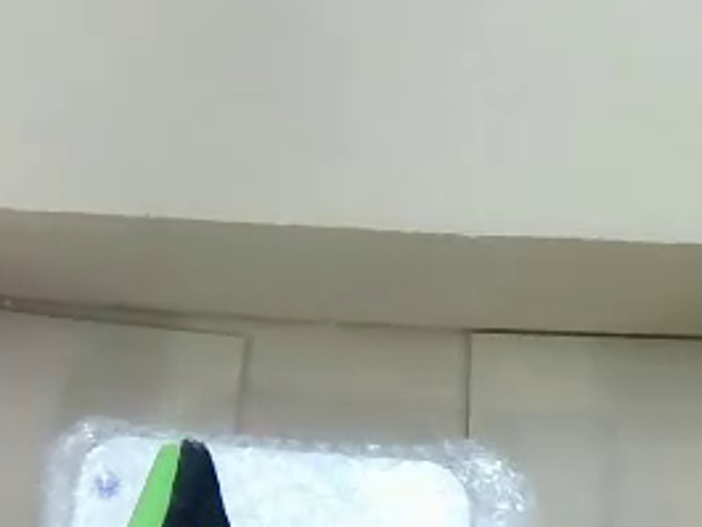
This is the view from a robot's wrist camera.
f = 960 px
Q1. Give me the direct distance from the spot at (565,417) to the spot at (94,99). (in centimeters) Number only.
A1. 21.8

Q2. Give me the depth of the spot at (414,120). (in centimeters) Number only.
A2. 30.3

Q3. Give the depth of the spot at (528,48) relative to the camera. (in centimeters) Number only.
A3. 30.7

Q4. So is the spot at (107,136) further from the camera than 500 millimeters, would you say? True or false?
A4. False.

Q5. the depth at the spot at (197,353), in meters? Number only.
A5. 0.389

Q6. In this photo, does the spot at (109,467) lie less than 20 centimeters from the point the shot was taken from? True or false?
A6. False.

